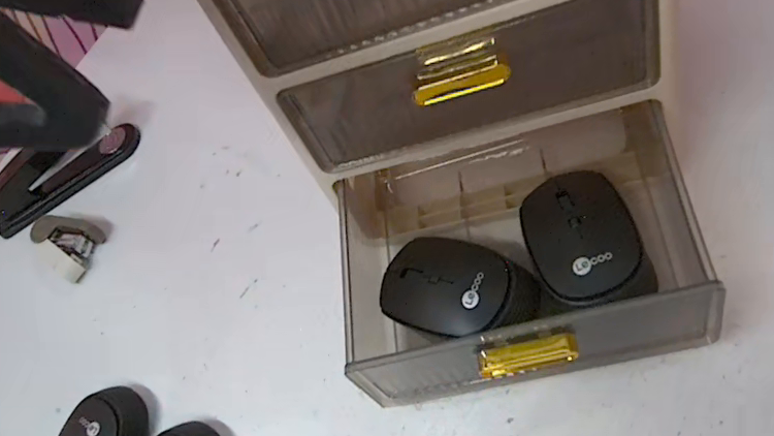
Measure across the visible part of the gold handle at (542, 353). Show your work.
Real span ≈ 5.2 cm
Edge pixels: (479, 366), (577, 346)
Apparent span = √((577 − 479)² + (366 − 346)²) = 100 px
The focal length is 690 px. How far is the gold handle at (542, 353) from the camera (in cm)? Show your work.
Distance from the camera = focal length × real span ÷ apparent span = 690 × 5.2 ÷ 100 = 35.9 cm
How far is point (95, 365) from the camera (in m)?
0.534
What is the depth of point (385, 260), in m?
0.469
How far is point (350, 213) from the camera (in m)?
0.426
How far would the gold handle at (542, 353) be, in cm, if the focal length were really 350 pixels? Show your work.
Distance from the camera = focal length × real span ÷ apparent span = 350 × 5.2 ÷ 100 = 18.2 cm
